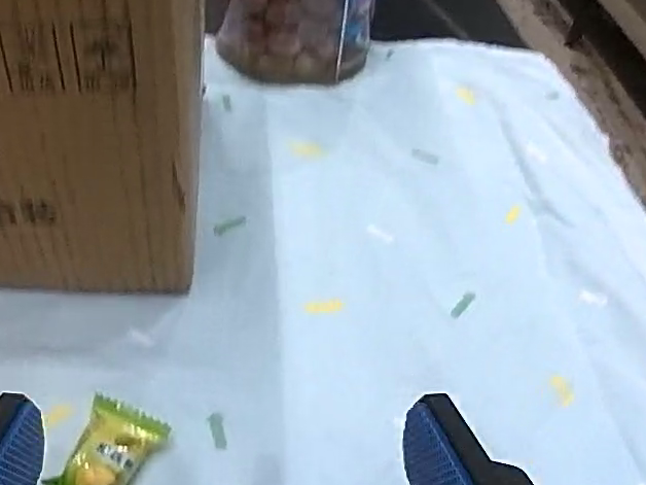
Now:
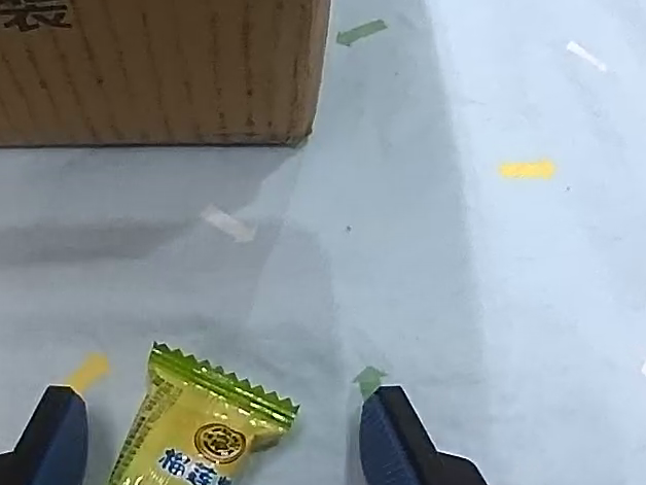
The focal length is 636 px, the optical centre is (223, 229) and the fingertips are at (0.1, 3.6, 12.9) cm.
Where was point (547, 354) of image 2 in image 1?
[327, 408]
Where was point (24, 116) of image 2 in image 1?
[27, 271]
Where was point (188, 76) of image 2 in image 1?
[119, 255]
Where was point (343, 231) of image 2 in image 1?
[206, 340]
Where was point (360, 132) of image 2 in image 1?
[221, 285]
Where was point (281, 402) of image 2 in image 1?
[163, 426]
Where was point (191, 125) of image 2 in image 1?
[122, 282]
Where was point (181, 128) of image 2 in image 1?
[116, 283]
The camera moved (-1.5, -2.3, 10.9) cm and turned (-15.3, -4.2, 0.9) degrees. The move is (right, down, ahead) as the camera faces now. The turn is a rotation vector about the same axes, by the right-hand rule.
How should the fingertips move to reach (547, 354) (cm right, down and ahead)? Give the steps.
Same point in image 1: (327, 408)
Lens distortion: too large to triangulate
Estimated depth ≈ 12.4 cm
Right of the camera ≈ 7.1 cm
Down from the camera ≈ 2.7 cm
From the fingertips = (right, down, depth) − fingertips = (7.1, 2.7, 12.4) − (0.1, 3.6, 12.9) = (7.0, -0.9, -0.5) cm
Between the fingers? no
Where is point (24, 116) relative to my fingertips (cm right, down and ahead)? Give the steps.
Same point in image 1: (27, 271)
Lens distortion: small
Corrected for the turn = (27, 271) rotated by (15.3, 4.2, -0.9) degrees = (74, 103)
Disparity in x = 74 − 24 = 50 px
Pixels from centre = 74 − 223 = -149 px
Depth = (focal length × move right − pixels from centre × move ahead) ÷ disparity = (636 × (-1.5) − (-149) × 10.9) ÷ 50 = (-954 − (-1624.1)) ÷ 50 = 670.1 ÷ 50 = 13.4 cm
Right of the camera ≈ -4.4 cm
Down from the camera ≈ -2.5 cm
From the fingertips = (right, down, depth) − fingertips = (-4.4, -2.5, 13.4) − (0.1, 3.6, 12.9) = (-4.5, -6.1, 0.5) cm
Between the fingers? no
